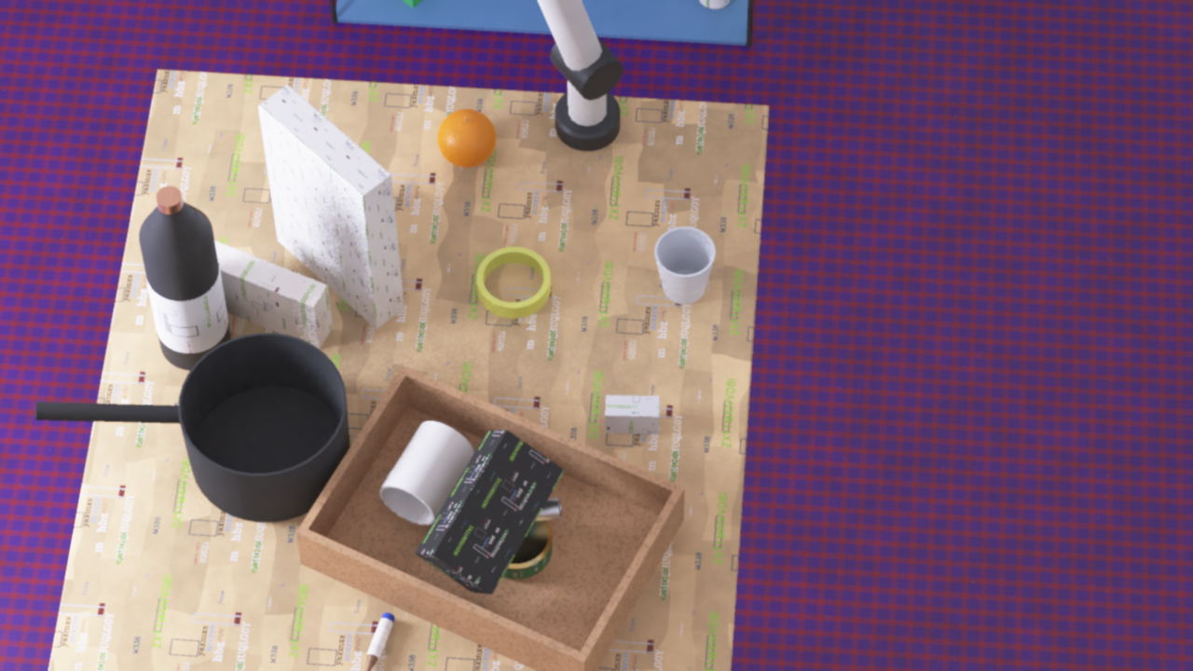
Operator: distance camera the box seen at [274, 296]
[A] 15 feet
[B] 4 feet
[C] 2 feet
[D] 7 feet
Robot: [A]
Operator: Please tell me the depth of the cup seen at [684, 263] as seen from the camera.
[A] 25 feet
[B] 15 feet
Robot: [B]
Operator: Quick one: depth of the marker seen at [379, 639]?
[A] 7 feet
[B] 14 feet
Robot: [B]
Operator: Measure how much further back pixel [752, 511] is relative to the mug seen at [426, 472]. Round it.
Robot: 3 feet
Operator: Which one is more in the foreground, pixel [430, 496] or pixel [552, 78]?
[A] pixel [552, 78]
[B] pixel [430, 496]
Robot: [B]
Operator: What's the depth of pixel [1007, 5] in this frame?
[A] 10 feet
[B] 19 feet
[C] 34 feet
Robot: [B]
